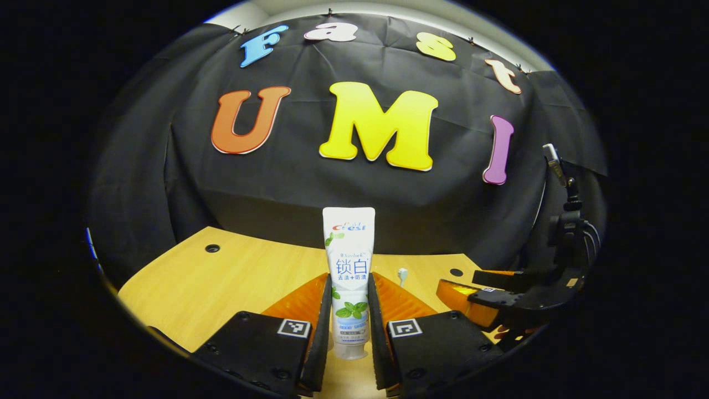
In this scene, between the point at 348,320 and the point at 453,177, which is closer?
the point at 348,320

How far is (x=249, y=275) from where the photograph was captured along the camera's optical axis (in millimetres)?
343

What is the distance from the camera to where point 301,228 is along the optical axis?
51.4cm

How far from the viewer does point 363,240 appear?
126 mm

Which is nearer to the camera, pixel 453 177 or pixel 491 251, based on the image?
pixel 453 177

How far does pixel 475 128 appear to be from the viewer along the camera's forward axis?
1.473 ft

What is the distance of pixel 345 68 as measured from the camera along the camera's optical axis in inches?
16.53

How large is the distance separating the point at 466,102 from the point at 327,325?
28.84 inches

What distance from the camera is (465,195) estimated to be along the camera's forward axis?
0.504 metres

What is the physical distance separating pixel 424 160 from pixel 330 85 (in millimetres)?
401

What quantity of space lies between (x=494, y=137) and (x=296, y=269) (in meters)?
0.817

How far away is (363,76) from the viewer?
42.5cm

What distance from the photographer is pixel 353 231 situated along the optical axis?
0.127 meters

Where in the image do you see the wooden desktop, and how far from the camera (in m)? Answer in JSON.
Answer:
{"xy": [232, 277], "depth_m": 0.315}

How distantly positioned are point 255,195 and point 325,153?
10.27 inches

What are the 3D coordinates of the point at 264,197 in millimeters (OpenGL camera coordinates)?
(-270, 17, -484)

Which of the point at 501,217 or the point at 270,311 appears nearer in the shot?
the point at 270,311

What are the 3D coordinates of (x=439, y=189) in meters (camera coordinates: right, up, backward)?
(0.266, 0.042, -0.496)

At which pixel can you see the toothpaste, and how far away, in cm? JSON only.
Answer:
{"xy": [349, 277], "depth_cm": 12.1}
